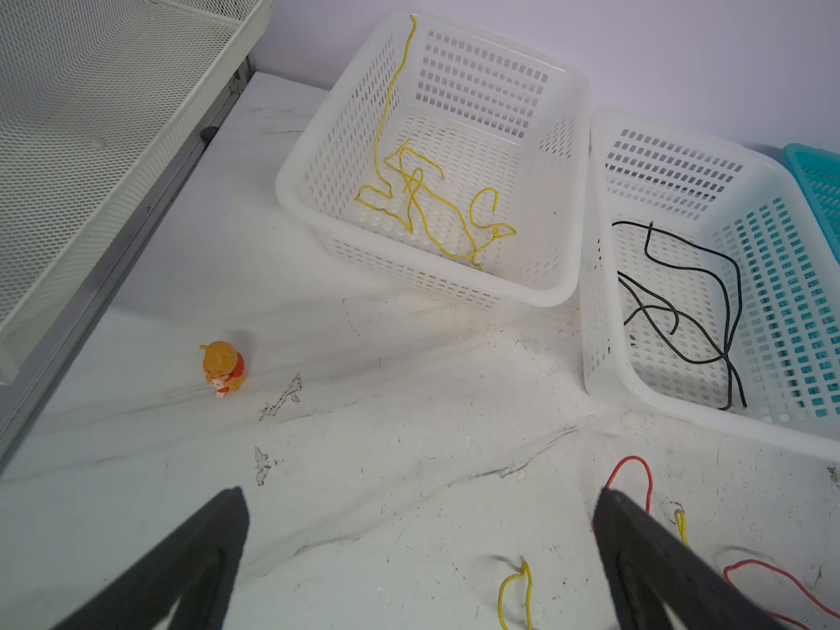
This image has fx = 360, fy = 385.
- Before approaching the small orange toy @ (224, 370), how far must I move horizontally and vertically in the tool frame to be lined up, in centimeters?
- left by 15.7 cm and down by 8.1 cm
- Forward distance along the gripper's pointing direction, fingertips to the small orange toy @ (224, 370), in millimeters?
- 176 mm
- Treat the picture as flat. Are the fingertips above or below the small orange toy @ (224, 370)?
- below
